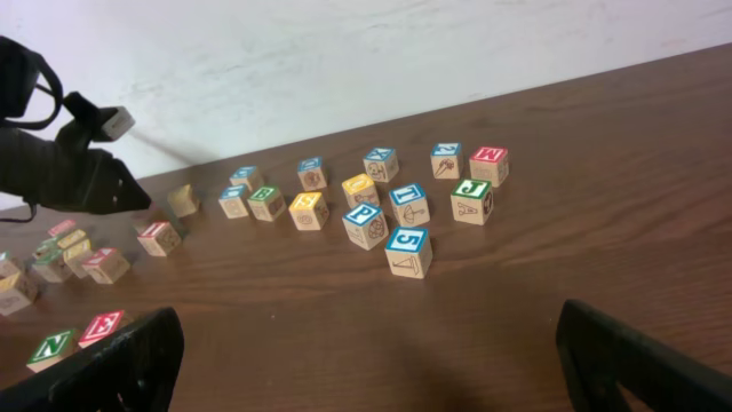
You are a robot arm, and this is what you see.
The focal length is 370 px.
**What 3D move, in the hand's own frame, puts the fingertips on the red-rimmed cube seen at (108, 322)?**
8.8 inches left, 6.1 inches down, 6.9 inches forward

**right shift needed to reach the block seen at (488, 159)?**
yes

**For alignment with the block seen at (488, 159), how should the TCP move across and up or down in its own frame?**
5.0 inches right, 1.8 inches down

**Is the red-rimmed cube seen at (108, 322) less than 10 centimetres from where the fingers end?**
no

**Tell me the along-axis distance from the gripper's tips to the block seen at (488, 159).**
about 11.5 inches

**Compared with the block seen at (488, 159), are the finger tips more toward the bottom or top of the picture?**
bottom

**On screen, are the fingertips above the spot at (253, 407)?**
yes

